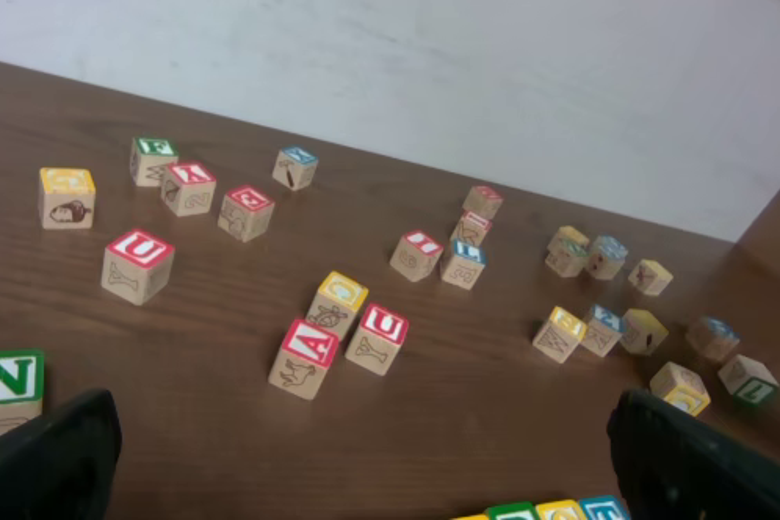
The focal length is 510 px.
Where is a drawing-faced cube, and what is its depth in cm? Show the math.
Location: (296, 165)
Edges: (277, 159), (312, 177)
Span in pixels = √((312 − 277)² + (177 − 159)²) = 39 px
Physical span ≈ 3.8 cm
Depth = focal length × physical span / span in pixels = 510 × 3.8 / 39 = 49.7 cm
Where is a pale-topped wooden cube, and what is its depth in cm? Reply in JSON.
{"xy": [0, 393], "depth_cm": 20.9}
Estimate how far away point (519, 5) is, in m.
0.600
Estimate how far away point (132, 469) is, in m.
0.234
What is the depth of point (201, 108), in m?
0.582
